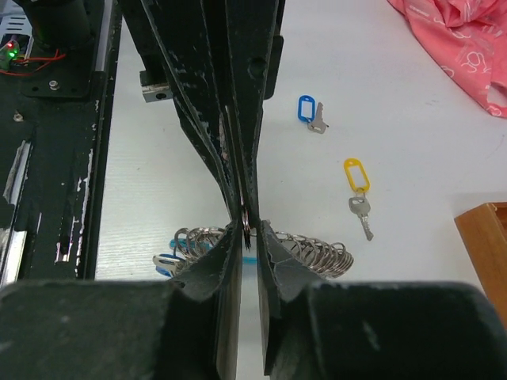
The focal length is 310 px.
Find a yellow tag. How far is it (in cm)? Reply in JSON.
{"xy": [354, 170], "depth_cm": 37.8}
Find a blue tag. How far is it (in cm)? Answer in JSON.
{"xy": [305, 114], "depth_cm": 40.5}
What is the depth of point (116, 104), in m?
0.36
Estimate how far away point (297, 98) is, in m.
0.42
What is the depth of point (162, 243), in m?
0.30
